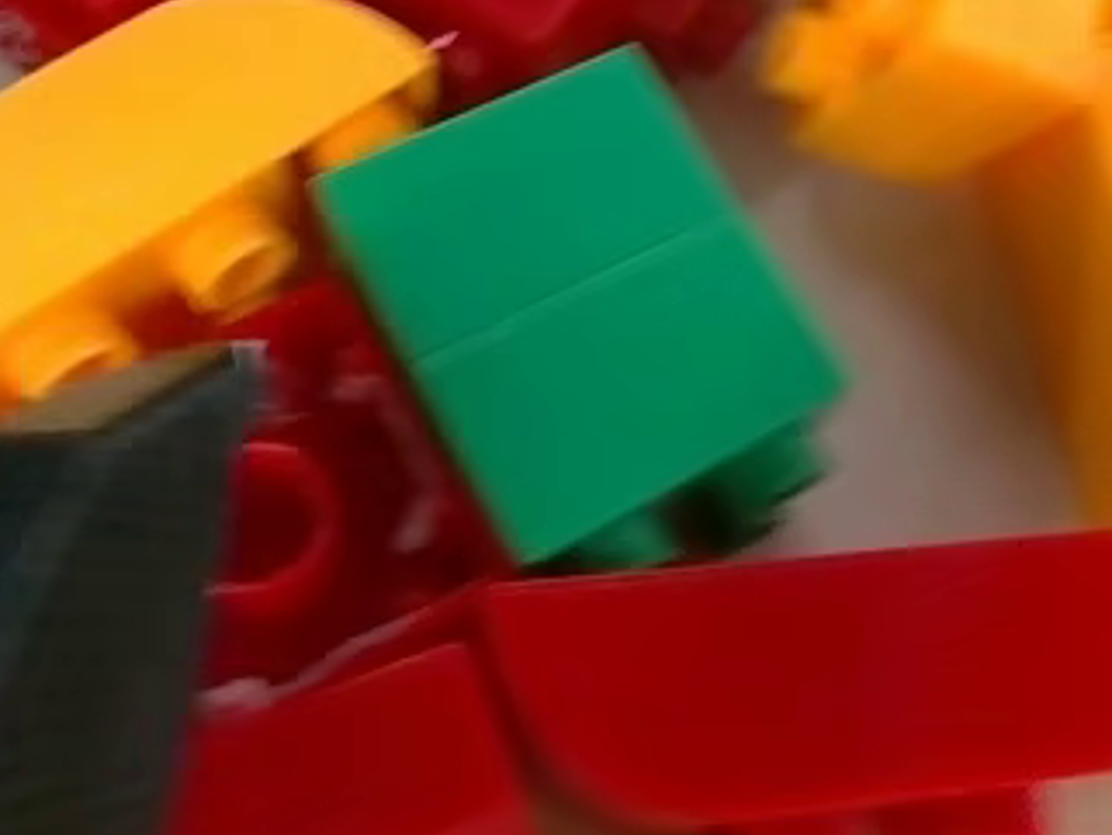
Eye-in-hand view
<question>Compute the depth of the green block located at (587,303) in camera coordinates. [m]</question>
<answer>0.113</answer>
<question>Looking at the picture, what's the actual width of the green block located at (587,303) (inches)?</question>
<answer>1.2</answer>
